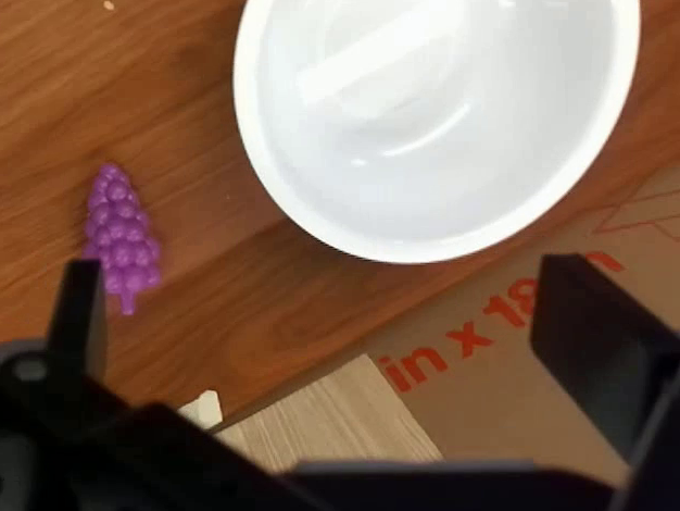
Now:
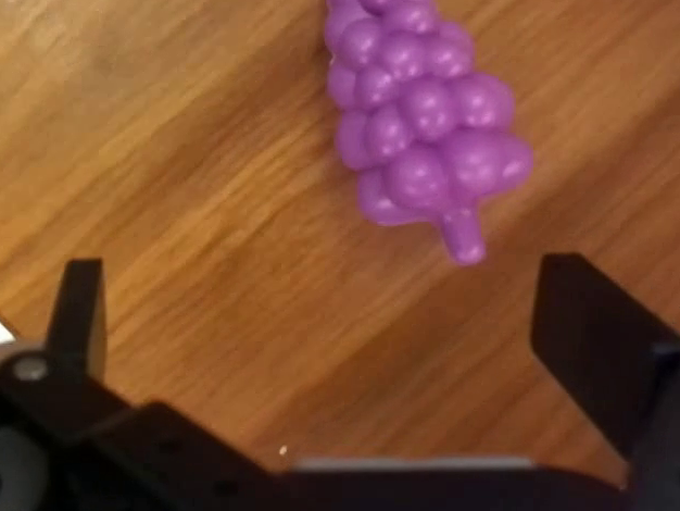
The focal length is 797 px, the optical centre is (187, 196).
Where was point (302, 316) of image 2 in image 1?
hidden
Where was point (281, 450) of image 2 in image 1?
hidden
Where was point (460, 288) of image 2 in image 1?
[126, 317]
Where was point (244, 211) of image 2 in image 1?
[34, 267]
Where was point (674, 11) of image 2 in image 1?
[238, 217]
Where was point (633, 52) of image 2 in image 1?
[219, 230]
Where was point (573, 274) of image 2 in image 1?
on the gripper
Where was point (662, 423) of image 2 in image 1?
on the gripper
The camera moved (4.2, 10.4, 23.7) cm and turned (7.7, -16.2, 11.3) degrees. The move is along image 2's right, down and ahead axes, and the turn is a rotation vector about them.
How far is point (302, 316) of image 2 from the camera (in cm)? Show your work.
In image 1: hidden, so can't triangulate
Depth by eye ≈ 23.1 cm
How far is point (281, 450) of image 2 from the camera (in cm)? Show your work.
In image 1: hidden, so can't triangulate
Depth by eye ≈ 23.8 cm
